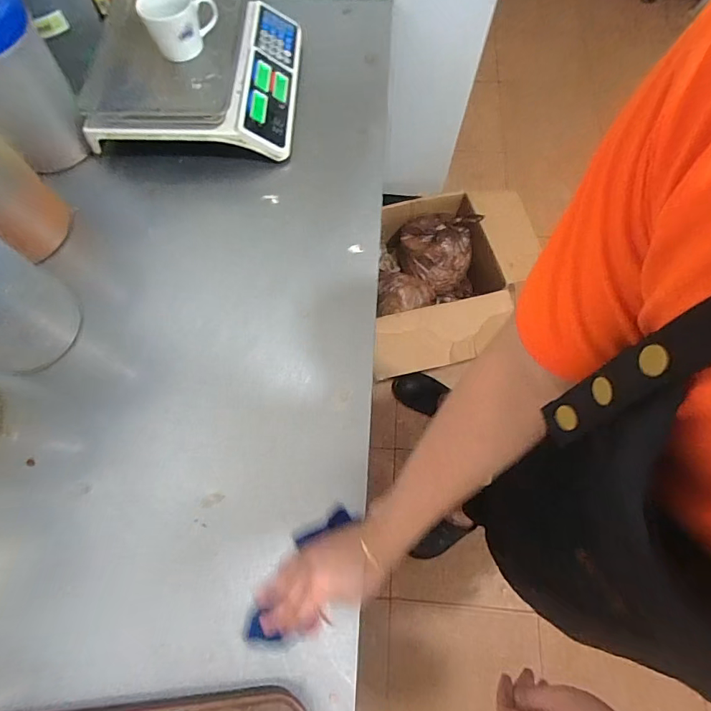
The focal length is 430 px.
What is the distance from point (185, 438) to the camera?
1.905ft

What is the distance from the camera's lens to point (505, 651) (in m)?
1.211

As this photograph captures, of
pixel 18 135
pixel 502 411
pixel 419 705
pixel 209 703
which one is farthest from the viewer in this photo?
pixel 419 705

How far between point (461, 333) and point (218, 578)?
85.7 cm

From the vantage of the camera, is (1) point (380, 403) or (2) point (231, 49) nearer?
(2) point (231, 49)

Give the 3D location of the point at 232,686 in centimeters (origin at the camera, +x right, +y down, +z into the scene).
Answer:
(-13.7, 36.5, 50.0)

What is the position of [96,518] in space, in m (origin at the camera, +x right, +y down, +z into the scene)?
(-0.331, 0.206, 0.554)

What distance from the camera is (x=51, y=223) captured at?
26.05 inches

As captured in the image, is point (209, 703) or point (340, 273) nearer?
point (209, 703)

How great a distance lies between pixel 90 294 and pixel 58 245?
0.304 ft

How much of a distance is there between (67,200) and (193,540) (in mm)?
595

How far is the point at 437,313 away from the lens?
118.6cm

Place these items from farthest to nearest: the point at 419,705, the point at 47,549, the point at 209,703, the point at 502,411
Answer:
the point at 419,705
the point at 47,549
the point at 209,703
the point at 502,411

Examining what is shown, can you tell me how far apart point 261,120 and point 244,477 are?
1.869ft

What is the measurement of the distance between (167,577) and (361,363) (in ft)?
1.169

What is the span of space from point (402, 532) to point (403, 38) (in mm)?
1075

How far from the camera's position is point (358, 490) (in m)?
0.562

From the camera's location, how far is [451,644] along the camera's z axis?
1.215m

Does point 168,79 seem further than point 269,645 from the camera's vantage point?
Yes

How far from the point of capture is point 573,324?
0.944ft

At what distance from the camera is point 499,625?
1.219 m

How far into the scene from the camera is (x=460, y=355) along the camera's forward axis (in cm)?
117.5

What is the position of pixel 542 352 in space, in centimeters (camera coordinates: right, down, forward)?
(13.6, -0.3, 31.6)
